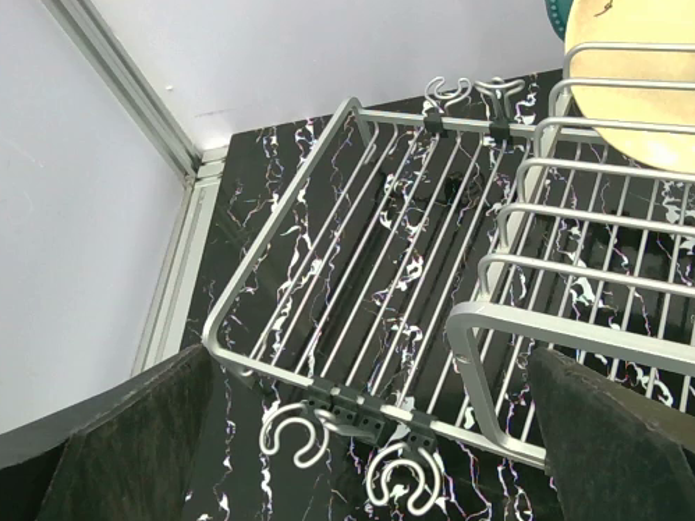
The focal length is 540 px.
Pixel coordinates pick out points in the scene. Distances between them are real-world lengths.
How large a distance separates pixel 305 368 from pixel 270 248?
0.518 ft

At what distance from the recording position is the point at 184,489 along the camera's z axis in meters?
0.128

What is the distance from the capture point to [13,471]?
0.225ft

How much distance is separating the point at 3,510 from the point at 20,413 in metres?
0.493

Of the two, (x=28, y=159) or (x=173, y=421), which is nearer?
(x=173, y=421)

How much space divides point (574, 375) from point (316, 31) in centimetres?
58.1

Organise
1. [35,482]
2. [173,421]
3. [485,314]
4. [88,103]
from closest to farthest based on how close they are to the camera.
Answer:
[35,482], [173,421], [485,314], [88,103]

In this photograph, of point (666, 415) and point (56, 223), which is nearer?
point (666, 415)

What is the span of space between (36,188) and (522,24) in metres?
0.526

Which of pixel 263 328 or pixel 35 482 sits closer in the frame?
pixel 35 482

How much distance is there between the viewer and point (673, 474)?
0.245 ft

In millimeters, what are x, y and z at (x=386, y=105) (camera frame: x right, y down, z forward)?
(50, -193, 689)

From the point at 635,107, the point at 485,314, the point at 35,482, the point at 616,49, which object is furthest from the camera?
the point at 635,107

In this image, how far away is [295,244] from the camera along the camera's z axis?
0.595m

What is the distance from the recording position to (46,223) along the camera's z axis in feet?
1.770

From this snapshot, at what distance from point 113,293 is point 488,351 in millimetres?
412

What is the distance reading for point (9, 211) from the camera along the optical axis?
50.1 centimetres

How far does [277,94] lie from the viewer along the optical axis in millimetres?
692

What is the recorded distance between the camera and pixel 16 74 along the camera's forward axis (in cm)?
52.7

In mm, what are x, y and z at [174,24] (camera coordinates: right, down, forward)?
(-189, -259, 624)

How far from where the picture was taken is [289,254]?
1.933 ft

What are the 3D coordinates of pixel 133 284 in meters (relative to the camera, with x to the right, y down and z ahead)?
(-0.249, 0.029, 0.647)

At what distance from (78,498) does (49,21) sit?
0.622 metres
